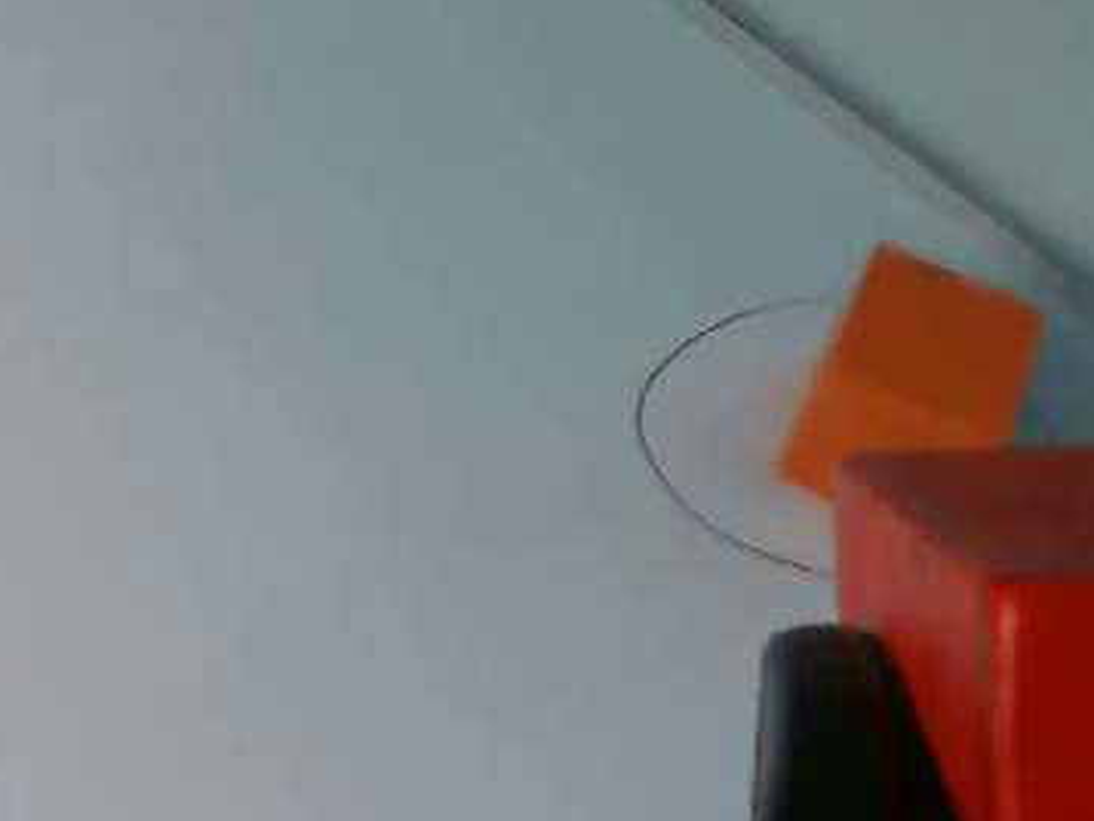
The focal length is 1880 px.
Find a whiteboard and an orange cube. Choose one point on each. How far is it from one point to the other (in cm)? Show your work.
Whiteboard: at (164, 222), depth ≈ 54.5 cm
Orange cube: at (923, 367), depth ≈ 48.7 cm
Difference across the image ≈ 21.2 cm
Depth difference = 54.5 − 48.7 = 5.8 cm
Total distance = √(difference across the image² + depth difference²) = √(21.2² + 5.8²) = 22.0 cm
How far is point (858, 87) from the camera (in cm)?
64.6
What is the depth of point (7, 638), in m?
0.45
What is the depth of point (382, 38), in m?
0.61
